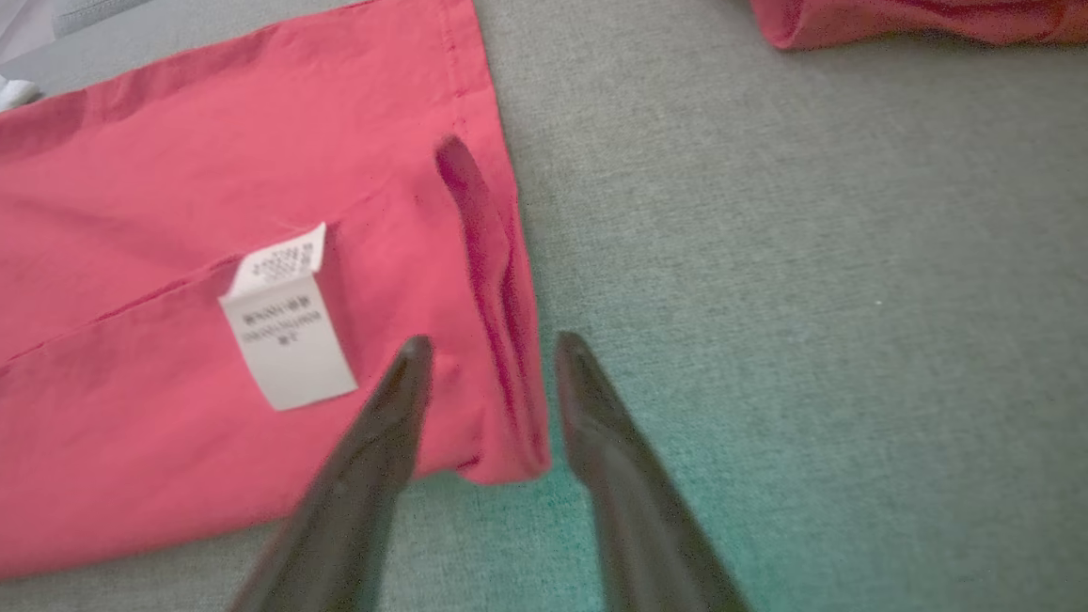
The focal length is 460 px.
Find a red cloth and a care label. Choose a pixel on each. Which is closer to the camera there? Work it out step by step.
Red cloth: at (91, 444), depth ≈ 15.4 cm
Care label: at (275, 307), depth ≈ 13.0 cm
Compare the depths: 13.0 < 15.4
Answer: care label
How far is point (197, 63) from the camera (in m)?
0.232
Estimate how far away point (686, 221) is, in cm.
14.7
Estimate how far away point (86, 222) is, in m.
0.200
